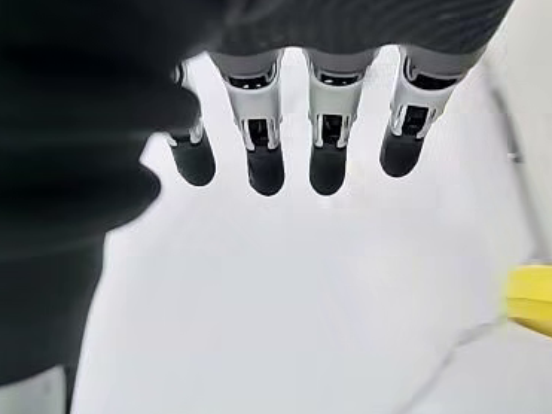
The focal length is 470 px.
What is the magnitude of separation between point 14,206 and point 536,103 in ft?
1.798

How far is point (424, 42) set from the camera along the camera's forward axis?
9.2 centimetres

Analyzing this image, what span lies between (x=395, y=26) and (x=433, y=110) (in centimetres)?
8.0

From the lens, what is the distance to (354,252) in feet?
2.189

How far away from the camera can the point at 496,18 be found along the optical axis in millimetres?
88

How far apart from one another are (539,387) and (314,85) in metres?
0.566

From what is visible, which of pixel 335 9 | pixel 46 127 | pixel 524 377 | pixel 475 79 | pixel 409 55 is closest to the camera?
pixel 46 127

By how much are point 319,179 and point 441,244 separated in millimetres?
485

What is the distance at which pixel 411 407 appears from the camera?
58.5 cm

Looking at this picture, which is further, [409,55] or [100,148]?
[409,55]

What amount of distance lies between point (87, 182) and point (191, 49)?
0.022 meters

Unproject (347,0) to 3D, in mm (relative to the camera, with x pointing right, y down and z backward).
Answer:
(11, -32, -78)

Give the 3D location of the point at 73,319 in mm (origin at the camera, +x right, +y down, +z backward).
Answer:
(-27, 15, -62)

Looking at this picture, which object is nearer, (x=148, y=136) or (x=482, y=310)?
(x=148, y=136)

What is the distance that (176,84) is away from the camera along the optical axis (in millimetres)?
64

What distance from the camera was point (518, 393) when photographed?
55.3 cm

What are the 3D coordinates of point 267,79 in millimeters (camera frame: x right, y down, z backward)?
(-2, -34, -132)

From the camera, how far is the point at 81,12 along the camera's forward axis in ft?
0.163

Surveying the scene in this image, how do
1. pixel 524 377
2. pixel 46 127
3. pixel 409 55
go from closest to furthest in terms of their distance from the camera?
pixel 46 127 → pixel 409 55 → pixel 524 377

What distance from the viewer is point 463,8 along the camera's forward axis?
8.1 centimetres

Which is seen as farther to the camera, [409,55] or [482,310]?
[482,310]

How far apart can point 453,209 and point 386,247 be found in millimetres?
105

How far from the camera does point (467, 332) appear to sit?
0.592 meters
